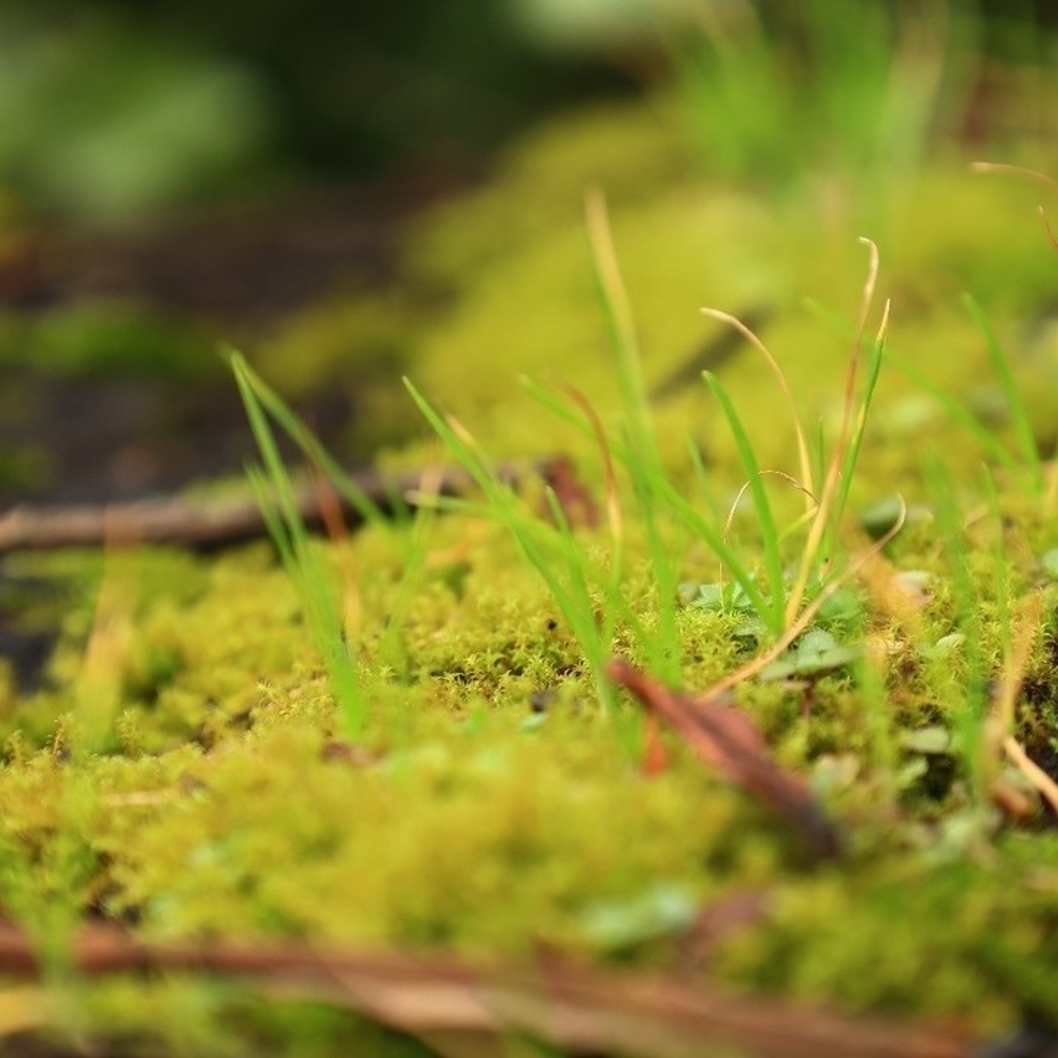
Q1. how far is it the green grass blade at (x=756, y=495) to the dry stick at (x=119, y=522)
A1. ~12.5 cm

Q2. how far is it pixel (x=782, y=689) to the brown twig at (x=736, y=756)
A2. ~2.1 cm

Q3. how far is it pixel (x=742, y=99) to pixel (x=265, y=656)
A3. ~19.9 cm

